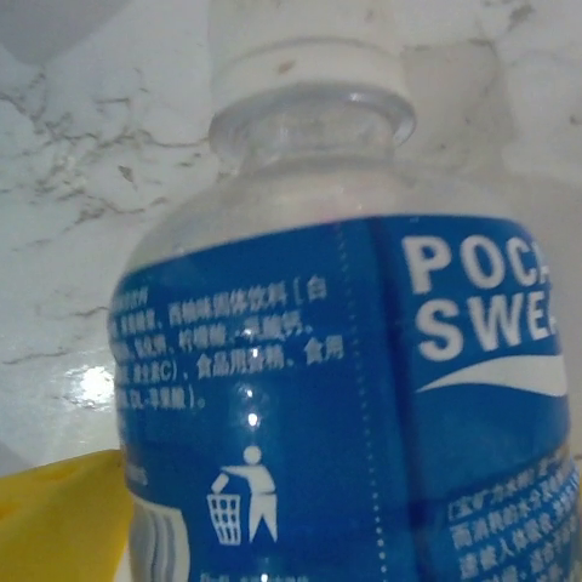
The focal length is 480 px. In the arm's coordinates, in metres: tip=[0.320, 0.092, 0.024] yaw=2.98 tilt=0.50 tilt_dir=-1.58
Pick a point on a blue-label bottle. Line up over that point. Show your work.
Blue-label bottle: at (357, 401)
Spot straight below the gripper: (359, 479)
Offset right in the picture: about 0.003 m
Offset up in the picture: about 0.020 m
Picture right, in the arm's axes = (cos(yaw), sin(yaw)) = (cos(2.98), sin(2.98)) = (-0.987, 0.161)
Picture up, in the arm's axes = (-sin(yaw), cos(yaw)) = (-0.161, -0.987)
Move = offset right * picture right + offset up * picture up = 0.003 * (-0.987, 0.161) + 0.020 * (-0.161, -0.987) = (-0.006, -0.019) m
Goal = tip + move = (0.320, 0.092) + (-0.006, -0.019) = (0.314, 0.073) m
Length of the move = sqrt((-0.006)^2 + (-0.019)^2) = 0.01992 m
Lined up to begin with (within 0.02 m)? 0.01992 < 0.02, so yes
